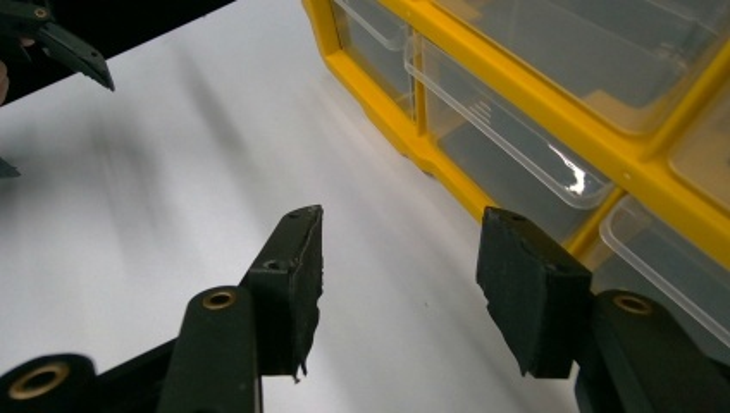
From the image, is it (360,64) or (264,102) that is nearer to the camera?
(360,64)

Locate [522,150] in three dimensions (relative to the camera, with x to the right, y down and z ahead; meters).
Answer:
(0.064, -0.023, 0.150)

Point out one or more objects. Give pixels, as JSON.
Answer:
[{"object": "clear drawers", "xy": [491, 110]}]

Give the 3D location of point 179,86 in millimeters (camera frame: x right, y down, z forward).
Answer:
(-180, -118, 363)

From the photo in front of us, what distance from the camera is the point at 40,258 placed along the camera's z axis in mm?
284

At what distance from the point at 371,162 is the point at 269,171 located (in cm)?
8.0

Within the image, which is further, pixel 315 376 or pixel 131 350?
pixel 131 350

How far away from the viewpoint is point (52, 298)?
0.265m

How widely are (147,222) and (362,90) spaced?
19.4 cm

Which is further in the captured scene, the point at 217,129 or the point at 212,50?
the point at 212,50

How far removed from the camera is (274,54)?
0.365m

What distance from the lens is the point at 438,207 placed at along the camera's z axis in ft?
0.825

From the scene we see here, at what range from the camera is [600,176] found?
0.423 ft

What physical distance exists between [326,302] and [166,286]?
0.115 metres

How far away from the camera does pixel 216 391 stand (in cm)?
4.9

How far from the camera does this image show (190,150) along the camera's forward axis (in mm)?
317

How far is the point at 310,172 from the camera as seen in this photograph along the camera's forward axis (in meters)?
0.284

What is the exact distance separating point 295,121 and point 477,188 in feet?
0.547
